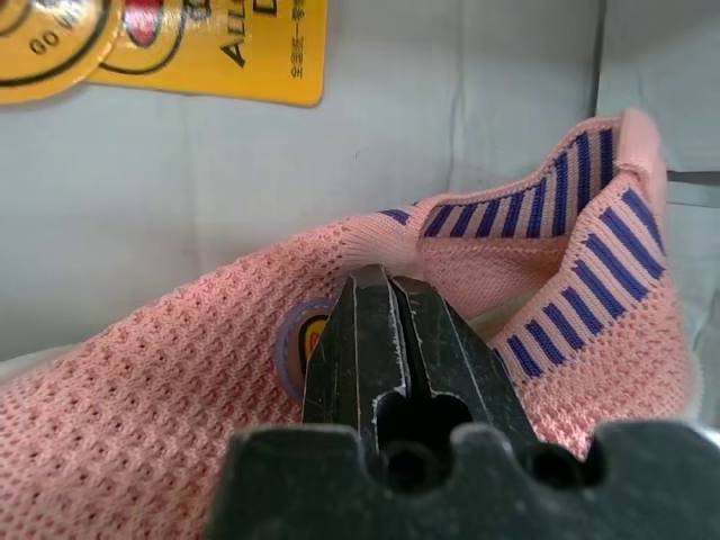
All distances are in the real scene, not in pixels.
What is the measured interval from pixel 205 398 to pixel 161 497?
18 mm

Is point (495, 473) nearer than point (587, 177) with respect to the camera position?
Yes

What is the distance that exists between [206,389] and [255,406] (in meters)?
0.01

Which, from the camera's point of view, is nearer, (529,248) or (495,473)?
(495,473)

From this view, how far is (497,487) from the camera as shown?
0.05 meters

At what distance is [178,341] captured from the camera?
3.40 inches

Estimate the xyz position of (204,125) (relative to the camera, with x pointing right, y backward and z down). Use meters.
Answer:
(-0.040, -0.117, -0.038)

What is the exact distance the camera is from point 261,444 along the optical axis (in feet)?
0.16

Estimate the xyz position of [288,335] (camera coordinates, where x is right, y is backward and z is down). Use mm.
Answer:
(-14, -96, 14)

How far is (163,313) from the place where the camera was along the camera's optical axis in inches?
3.45

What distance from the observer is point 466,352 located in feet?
0.23

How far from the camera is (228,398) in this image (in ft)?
0.29

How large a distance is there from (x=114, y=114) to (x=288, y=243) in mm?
57

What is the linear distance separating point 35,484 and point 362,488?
60mm

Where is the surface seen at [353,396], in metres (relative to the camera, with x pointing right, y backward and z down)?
(0.000, -0.059, 0.017)

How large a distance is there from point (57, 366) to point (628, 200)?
11.5 cm

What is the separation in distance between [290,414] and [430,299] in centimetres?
4.0

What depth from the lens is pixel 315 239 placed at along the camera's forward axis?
0.332 feet

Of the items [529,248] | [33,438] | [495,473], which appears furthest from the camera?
[529,248]

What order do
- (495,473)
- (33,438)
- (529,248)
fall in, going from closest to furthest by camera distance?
(495,473) → (33,438) → (529,248)

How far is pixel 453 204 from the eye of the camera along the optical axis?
0.10 metres

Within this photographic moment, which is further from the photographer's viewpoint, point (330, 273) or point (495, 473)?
point (330, 273)

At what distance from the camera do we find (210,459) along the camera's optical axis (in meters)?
0.08
